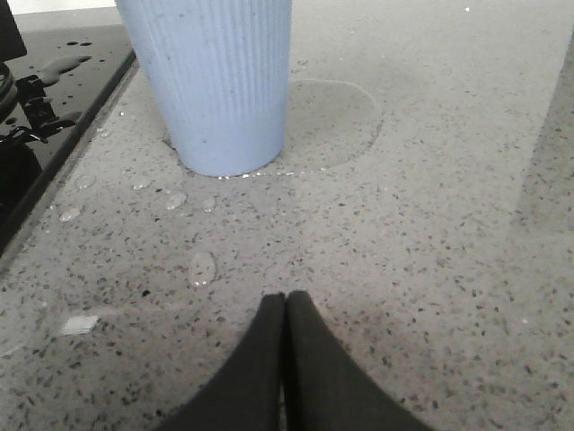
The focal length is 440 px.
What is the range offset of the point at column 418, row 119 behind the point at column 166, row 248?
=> Approximately 2.8 inches.
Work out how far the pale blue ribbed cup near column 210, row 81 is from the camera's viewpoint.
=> Approximately 7.0 inches.
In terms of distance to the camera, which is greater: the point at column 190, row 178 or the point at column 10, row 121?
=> The point at column 10, row 121.
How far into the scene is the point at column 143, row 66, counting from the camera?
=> Approximately 7.3 inches.
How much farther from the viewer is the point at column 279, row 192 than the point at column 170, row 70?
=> Approximately 1.1 inches.
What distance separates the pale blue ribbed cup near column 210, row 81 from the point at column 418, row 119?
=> Approximately 4.9 inches.
